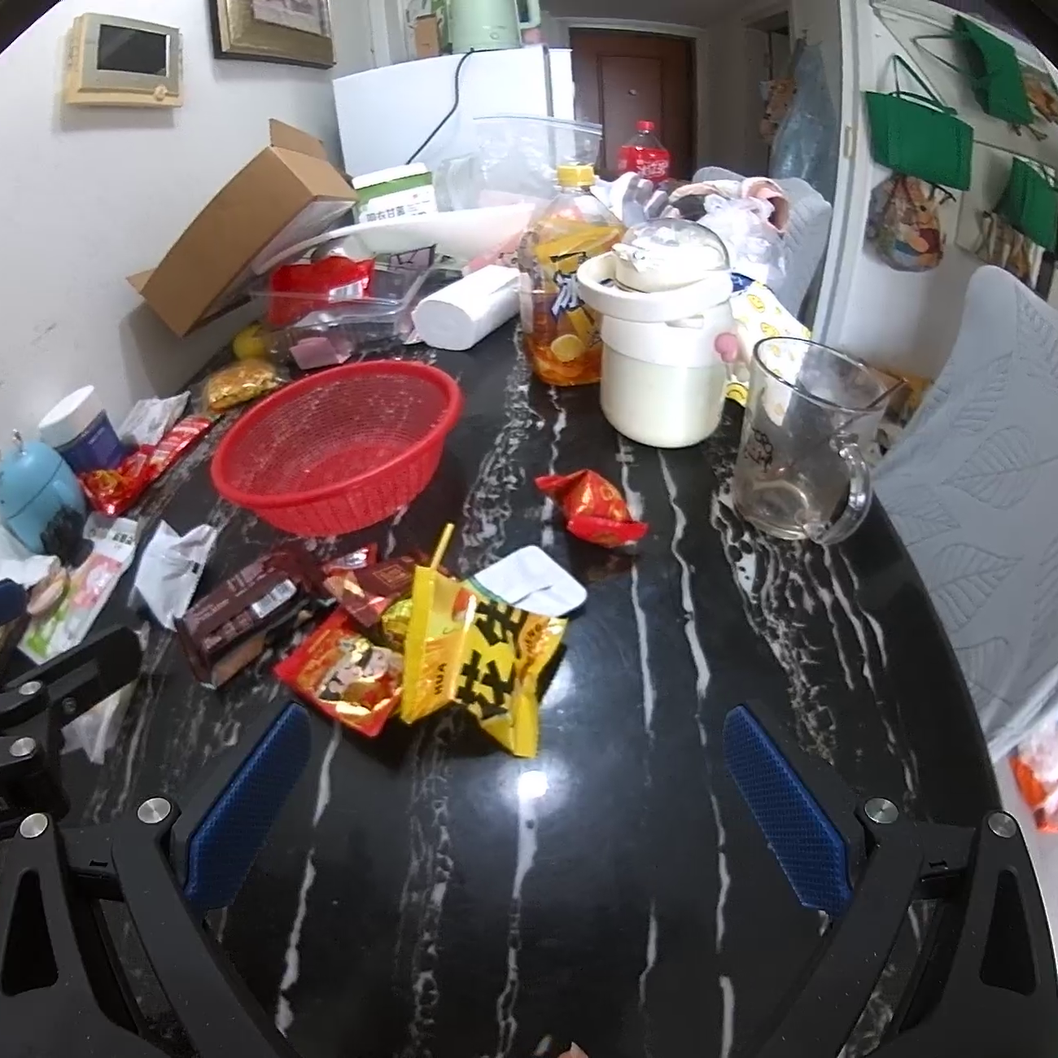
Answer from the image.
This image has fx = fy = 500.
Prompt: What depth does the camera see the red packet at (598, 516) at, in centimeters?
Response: 27.5 cm

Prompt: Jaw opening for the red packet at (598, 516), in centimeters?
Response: 5.4 cm

